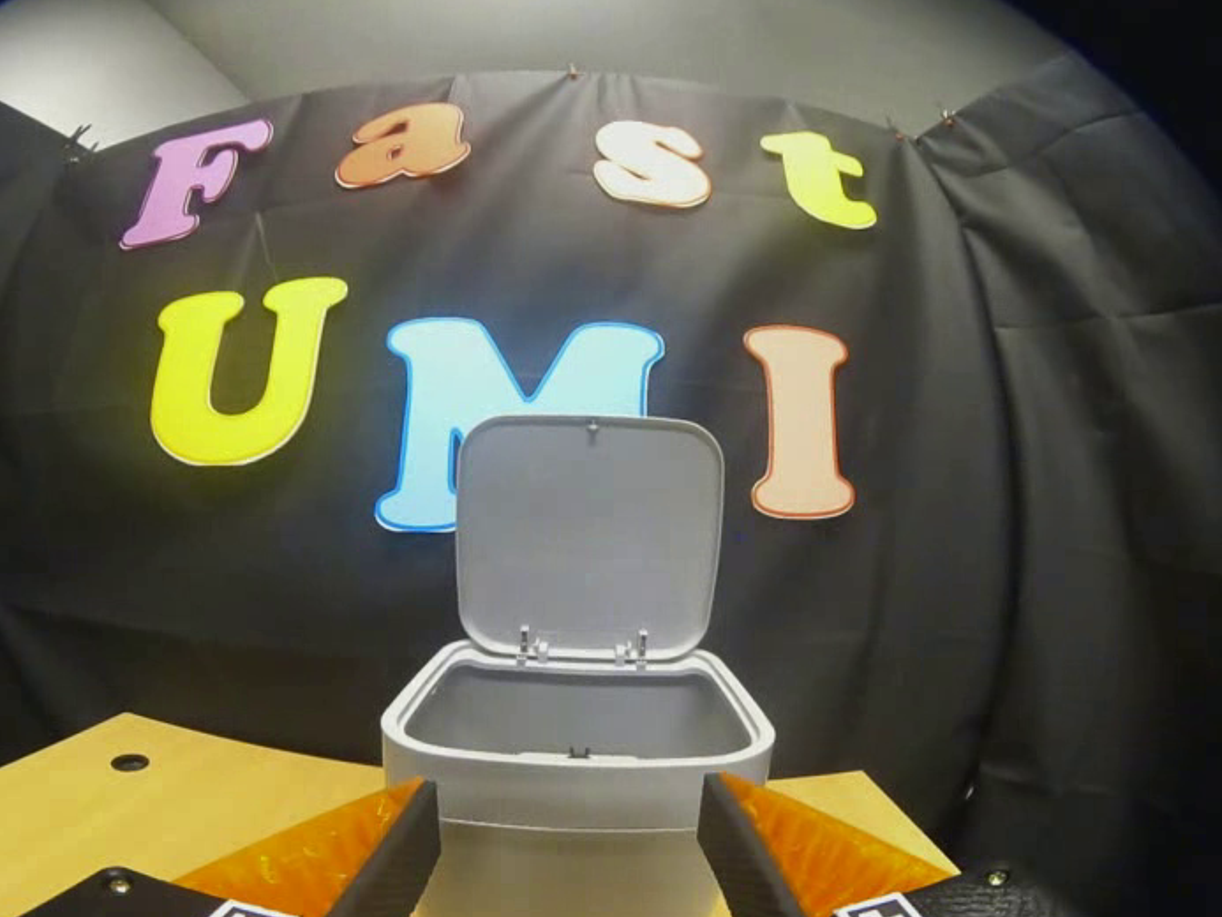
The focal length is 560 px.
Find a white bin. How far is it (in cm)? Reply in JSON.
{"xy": [565, 722], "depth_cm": 44.3}
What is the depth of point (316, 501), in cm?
66.0
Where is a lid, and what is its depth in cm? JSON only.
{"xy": [589, 489], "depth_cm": 42.5}
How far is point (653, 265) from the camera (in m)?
0.69
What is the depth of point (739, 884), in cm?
10.6
